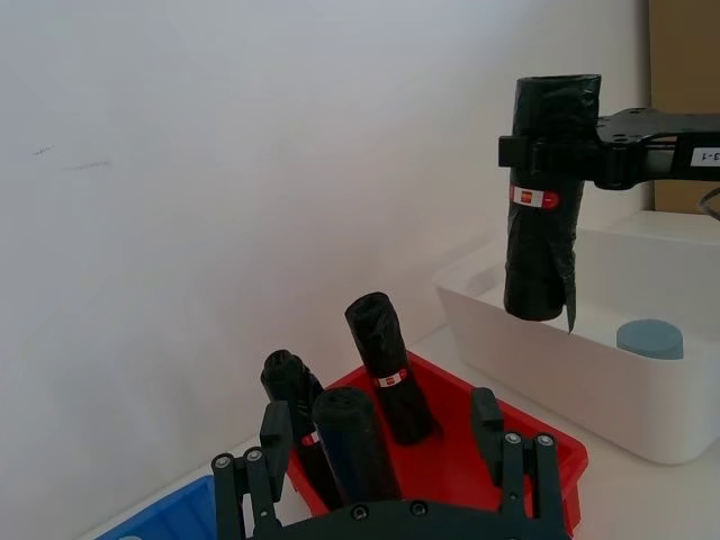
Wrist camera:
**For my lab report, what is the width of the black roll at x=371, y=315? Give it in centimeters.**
approx. 3.9 centimetres

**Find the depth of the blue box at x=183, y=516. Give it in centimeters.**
approx. 38.5 centimetres

